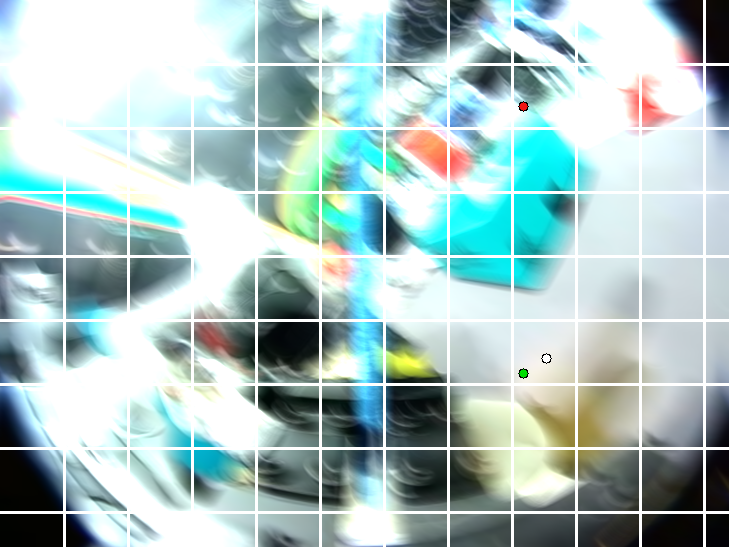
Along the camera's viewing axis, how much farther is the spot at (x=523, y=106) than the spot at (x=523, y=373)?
about 4.04 m

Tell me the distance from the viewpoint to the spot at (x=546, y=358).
about 0.19 m

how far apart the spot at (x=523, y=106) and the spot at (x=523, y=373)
about 6.94 m

